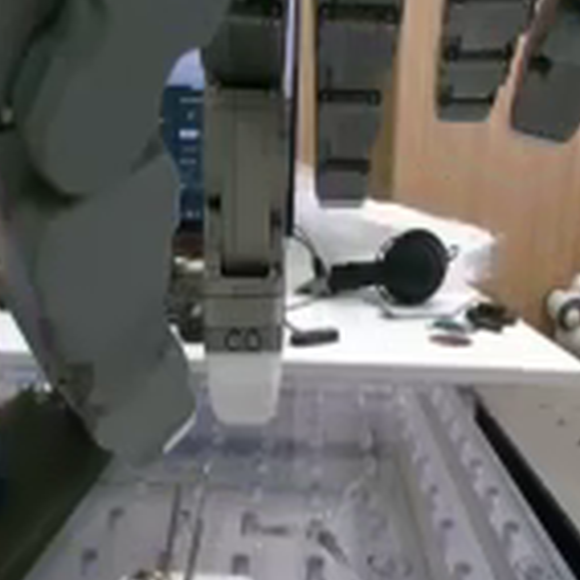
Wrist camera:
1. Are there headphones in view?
Yes, a black pair on the table
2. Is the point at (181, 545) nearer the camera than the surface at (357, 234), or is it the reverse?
point at (181, 545)
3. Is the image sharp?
No, it looks soft and low-resolution, with fine details blurred.
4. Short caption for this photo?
Robotic hand above a clear surface
